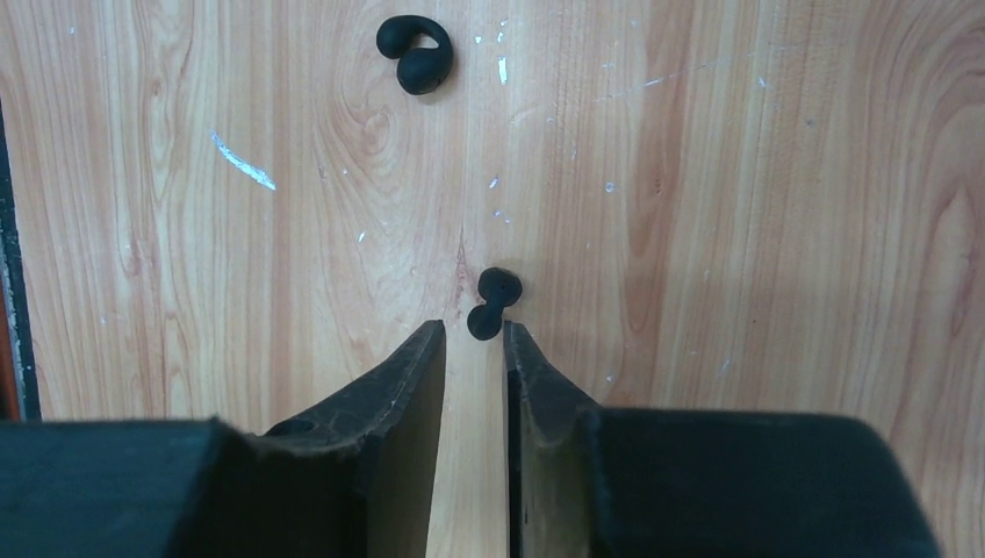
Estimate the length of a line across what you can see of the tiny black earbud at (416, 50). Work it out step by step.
Actual span ≈ 2.0 cm
Opposite edges: (398, 62), (446, 32)
Span in pixels = √((446 − 398)² + (62 − 32)²) = 57 px
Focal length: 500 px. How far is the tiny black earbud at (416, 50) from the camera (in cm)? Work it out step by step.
Depth = focal length × actual span / span in pixels = 500 × 2.0 / 57 = 17.5 cm
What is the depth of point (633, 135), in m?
0.167
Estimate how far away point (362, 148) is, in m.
0.184
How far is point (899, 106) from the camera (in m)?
0.152
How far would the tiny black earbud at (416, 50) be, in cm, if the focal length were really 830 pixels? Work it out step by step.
Depth = focal length × actual span / span in pixels = 830 × 2.0 / 57 = 29.1 cm
